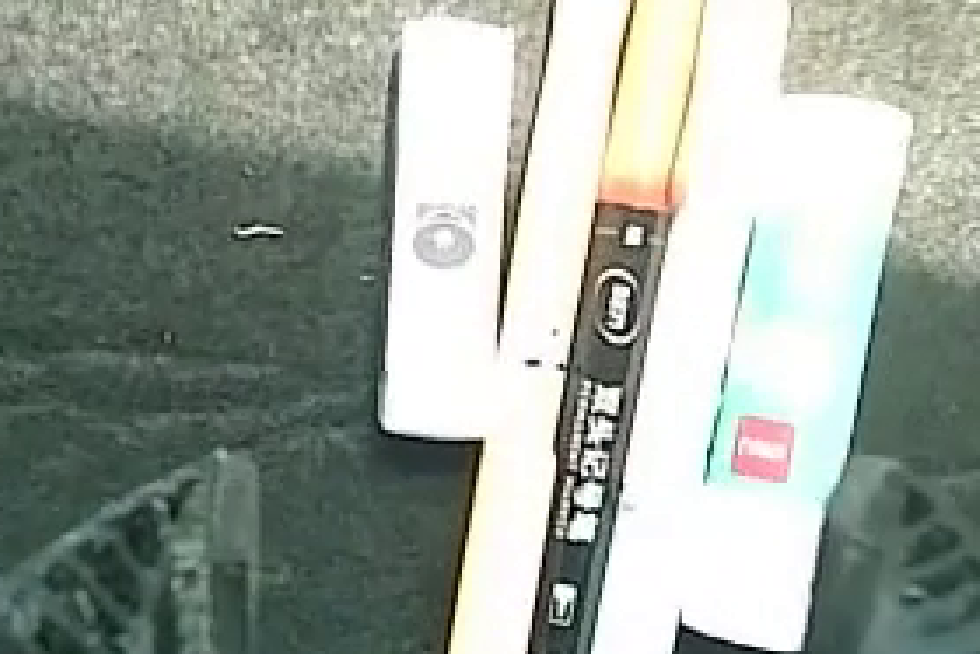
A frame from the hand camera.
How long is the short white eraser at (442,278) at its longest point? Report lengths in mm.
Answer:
64 millimetres
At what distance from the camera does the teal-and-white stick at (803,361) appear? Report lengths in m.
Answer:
0.235 metres
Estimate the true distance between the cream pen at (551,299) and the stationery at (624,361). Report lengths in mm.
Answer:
15 millimetres
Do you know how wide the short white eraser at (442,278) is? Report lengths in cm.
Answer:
1.7 centimetres
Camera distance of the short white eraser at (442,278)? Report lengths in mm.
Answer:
241 millimetres
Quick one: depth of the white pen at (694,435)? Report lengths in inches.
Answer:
9.4 inches
